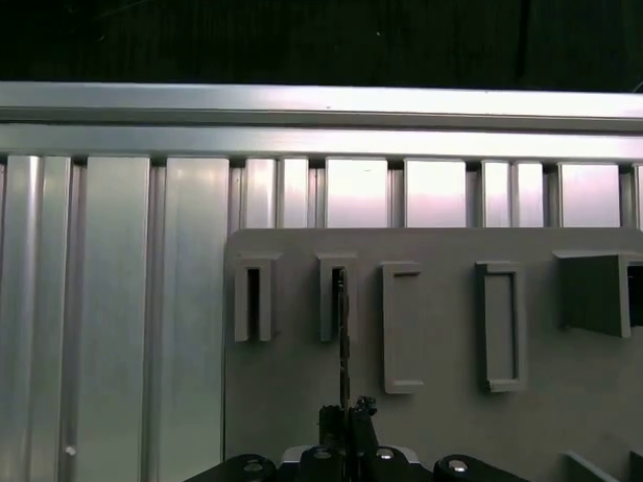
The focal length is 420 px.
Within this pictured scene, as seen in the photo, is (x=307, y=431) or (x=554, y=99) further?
(x=554, y=99)

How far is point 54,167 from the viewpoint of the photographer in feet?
0.668

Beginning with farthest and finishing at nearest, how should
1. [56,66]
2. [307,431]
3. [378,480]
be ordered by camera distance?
[56,66] > [307,431] > [378,480]

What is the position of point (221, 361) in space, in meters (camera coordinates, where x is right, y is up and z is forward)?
(-0.048, -0.058, 0.198)

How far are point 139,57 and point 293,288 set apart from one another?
1007 mm

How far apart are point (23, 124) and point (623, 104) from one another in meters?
0.306

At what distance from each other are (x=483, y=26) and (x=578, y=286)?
1.055 metres

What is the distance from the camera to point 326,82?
986mm

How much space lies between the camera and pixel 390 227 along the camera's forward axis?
21.0cm

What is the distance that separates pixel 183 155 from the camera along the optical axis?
0.680 ft

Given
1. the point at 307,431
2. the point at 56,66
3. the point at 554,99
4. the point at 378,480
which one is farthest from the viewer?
the point at 56,66

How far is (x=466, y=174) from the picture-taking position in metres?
0.213

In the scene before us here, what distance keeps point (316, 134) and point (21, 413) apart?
19.9 cm

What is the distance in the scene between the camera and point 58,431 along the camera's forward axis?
0.640 feet

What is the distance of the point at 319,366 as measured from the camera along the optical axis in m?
0.196

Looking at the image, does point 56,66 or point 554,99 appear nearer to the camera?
point 554,99

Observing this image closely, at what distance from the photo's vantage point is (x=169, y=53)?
3.243ft

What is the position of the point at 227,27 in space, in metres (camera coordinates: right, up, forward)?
(-0.230, 0.519, 1.006)

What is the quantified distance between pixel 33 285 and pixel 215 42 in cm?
94.9

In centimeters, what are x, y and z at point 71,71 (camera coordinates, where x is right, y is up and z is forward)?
(-59.7, 40.5, 97.8)

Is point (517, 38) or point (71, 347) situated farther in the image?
point (517, 38)

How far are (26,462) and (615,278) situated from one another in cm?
27.8

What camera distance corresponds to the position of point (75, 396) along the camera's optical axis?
0.196m
